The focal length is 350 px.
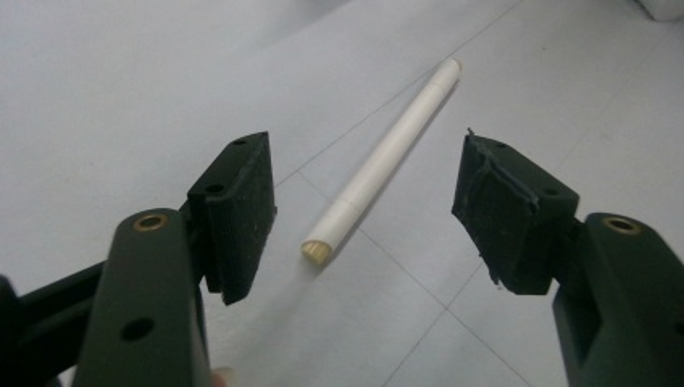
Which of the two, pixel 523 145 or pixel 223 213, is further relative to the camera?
pixel 523 145

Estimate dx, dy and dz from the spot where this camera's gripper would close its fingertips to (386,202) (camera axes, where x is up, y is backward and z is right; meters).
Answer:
(-0.009, -0.060, 0.016)

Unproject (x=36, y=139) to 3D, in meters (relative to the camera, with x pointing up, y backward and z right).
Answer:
(0.027, -0.171, -0.151)

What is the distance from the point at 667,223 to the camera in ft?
0.56

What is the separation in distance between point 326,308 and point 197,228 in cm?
7.7

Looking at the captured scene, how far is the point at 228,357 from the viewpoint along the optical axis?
13.0cm

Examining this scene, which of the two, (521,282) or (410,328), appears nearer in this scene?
(521,282)

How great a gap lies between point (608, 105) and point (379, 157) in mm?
154

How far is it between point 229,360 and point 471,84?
0.636 feet

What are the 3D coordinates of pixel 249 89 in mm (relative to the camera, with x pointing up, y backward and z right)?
(59, -198, -53)

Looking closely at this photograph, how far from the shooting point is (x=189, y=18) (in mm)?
225

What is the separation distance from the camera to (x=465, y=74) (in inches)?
8.48

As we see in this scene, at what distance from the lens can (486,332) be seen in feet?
0.46

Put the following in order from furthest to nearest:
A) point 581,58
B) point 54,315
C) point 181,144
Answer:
point 581,58, point 181,144, point 54,315

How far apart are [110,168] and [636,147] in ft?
0.91

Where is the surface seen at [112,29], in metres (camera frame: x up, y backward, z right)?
(0.102, -0.215, -0.143)

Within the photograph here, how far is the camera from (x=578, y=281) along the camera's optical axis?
0.07m

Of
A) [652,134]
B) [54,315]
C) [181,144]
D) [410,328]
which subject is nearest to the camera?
[54,315]

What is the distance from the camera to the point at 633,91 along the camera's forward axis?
21.8 cm

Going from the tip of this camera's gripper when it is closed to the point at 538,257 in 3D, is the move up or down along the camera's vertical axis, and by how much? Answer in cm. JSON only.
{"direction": "down", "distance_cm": 1.8}

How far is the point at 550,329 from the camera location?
14.3 cm

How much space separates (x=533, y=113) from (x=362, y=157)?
0.352 ft

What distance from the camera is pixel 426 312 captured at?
143 mm

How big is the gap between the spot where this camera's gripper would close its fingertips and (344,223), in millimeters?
46

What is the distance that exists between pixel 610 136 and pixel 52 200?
0.948 ft

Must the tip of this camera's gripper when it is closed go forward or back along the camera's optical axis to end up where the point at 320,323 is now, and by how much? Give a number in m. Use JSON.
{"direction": "forward", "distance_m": 0.031}

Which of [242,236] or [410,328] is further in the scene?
[410,328]
